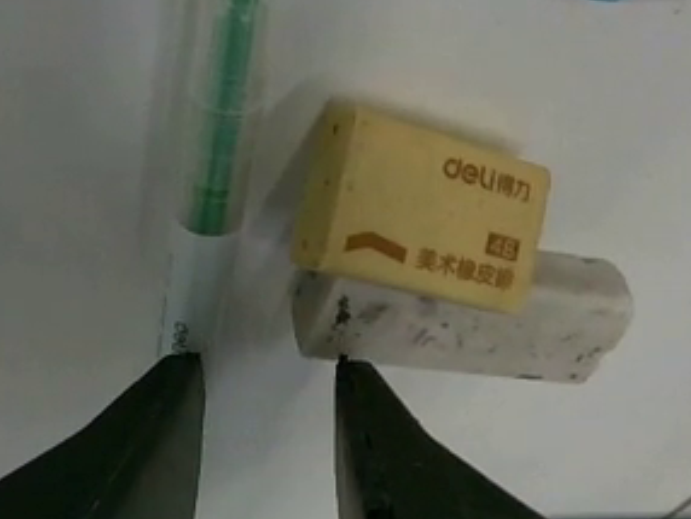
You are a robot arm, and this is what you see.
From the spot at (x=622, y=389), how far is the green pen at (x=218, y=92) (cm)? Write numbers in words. Eleven centimetres.
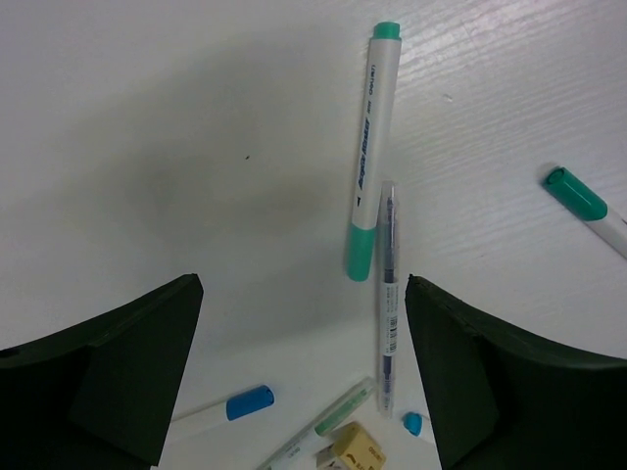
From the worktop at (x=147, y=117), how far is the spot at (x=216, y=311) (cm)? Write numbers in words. Eleven centimetres.
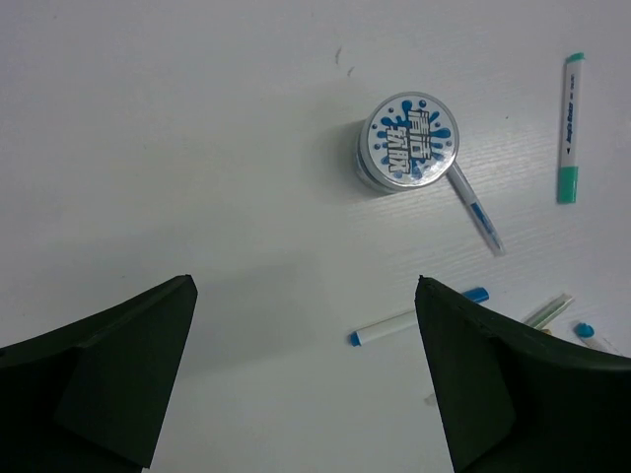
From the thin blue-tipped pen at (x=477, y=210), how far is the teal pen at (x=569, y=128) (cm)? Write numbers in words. Ten centimetres.
